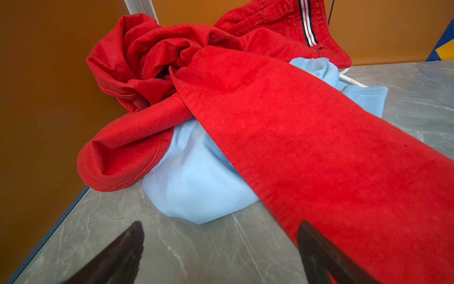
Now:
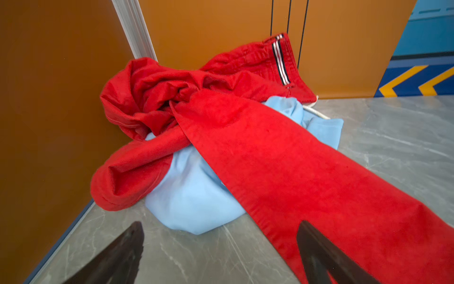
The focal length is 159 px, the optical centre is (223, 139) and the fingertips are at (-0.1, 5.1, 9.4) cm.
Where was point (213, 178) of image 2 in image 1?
[220, 157]
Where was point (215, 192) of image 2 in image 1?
[222, 175]
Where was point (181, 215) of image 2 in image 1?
[181, 201]
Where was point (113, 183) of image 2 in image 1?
[100, 161]
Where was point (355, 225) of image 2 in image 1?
[410, 224]
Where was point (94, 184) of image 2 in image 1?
[80, 162]
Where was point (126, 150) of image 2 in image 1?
[115, 122]
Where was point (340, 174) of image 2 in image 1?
[393, 155]
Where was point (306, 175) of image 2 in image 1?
[344, 156]
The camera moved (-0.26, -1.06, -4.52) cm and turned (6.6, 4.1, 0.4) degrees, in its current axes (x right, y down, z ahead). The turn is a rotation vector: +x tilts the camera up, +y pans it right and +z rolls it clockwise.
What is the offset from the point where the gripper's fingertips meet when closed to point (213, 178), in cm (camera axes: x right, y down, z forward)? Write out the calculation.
Same point in image 1: (220, 157)
Lens distortion: small
Corrected for the turn = (220, 157) rotated by (-6.6, -4.1, -0.4) degrees = (209, 176)
Parallax in x = 209 - 213 = -4 px, too small to triangulate
Estimated depth ≈ 22.2 cm
Right of the camera ≈ -1.3 cm
Down from the camera ≈ 5.0 cm
From the fingertips = (right, down, depth) - fingertips = (-1.3, 5.0, 22.2) - (-0.1, 5.1, 9.4) = (-1.2, -0.1, 12.8) cm
Between the fingers? no
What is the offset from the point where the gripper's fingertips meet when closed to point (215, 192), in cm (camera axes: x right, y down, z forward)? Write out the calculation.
Same point in image 1: (222, 175)
Lens distortion: small
Corrected for the turn = (222, 175) rotated by (-6.6, -4.1, -0.4) degrees = (211, 195)
Parallax in x = 211 - 215 = -4 px, too small to triangulate
Estimated depth ≈ 21.1 cm
Right of the camera ≈ -1.0 cm
Down from the camera ≈ 6.6 cm
From the fingertips = (right, down, depth) - fingertips = (-1.0, 6.6, 21.1) - (-0.1, 5.1, 9.4) = (-0.9, 1.5, 11.7) cm
Between the fingers? no
